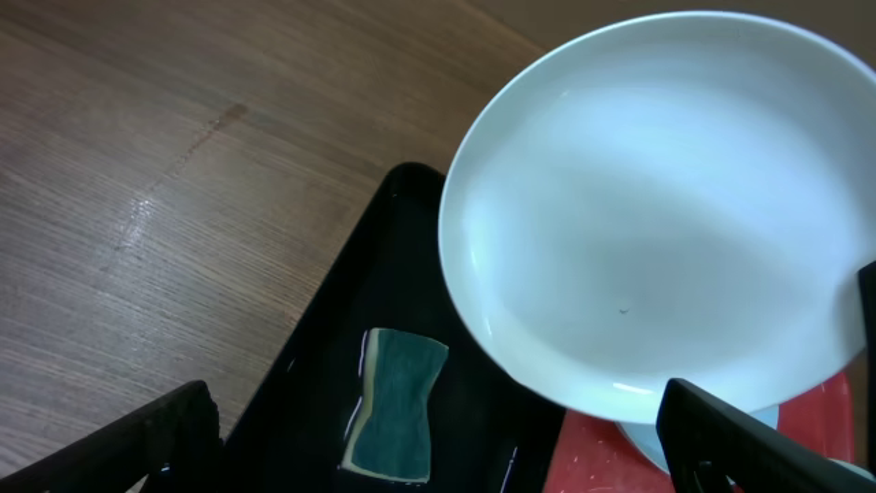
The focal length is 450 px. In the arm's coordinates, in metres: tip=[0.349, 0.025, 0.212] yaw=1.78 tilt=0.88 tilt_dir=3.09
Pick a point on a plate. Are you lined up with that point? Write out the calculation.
Plate: at (659, 221)
Spot straight below the gripper: (337, 417)
Offset right in the picture ≈ 0.113 m
Offset up in the picture ≈ 0.078 m
Picture right, in the arm's axes = (cos(yaw), sin(yaw)) = (cos(1.78), sin(1.78)) = (-0.208, 0.978)
Picture up, in the arm's axes = (-sin(yaw), cos(yaw)) = (-0.978, -0.208)
Move = offset right · picture right + offset up · picture up = 0.113 · (-0.208, 0.978) + 0.078 · (-0.978, -0.208) = (-0.100, 0.094) m
Target = tip + move = (0.349, 0.025) + (-0.100, 0.094) = (0.249, 0.119) m
Distance to move = √((-0.100)² + 0.094²) = 0.137 m
Lined up (within 0.02 m)? 0.137 ≥ 0.02, so no
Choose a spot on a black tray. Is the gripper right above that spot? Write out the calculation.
Black tray: at (494, 423)
Spot straight below the gripper: (337, 417)
Offset right in the picture ≈ 0.112 m
Offset up in the picture ≈ -0.002 m
Picture right, in the arm's axes = (cos(yaw), sin(yaw)) = (cos(1.78), sin(1.78)) = (-0.208, 0.978)
Picture up, in the arm's axes = (-sin(yaw), cos(yaw)) = (-0.978, -0.208)
Move = offset right · picture right + offset up · picture up = 0.112 · (-0.208, 0.978) + (-0.002) · (-0.978, -0.208) = (-0.021, 0.110) m
Target = tip + move = (0.349, 0.025) + (-0.021, 0.110) = (0.328, 0.135) m
Distance to move = √((-0.021)² + 0.110²) = 0.112 m
Lined up (within 0.02 m)? 0.112 ≥ 0.02, so no
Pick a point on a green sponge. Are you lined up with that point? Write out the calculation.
Green sponge: at (388, 453)
Spot straight below the gripper: (337, 417)
Offset right in the picture ≈ 0.034 m
Offset up in the picture ≈ -0.022 m
Picture right, in the arm's axes = (cos(yaw), sin(yaw)) = (cos(1.78), sin(1.78)) = (-0.208, 0.978)
Picture up, in the arm's axes = (-sin(yaw), cos(yaw)) = (-0.978, -0.208)
Move = offset right · picture right + offset up · picture up = 0.034 · (-0.208, 0.978) + (-0.022) · (-0.978, -0.208) = (0.014, 0.038) m
Target = tip + move = (0.349, 0.025) + (0.014, 0.038) = (0.363, 0.063) m
Distance to move = √(0.014² + 0.038²) = 0.040 m
Lined up (within 0.02 m)? 0.040 ≥ 0.02, so no
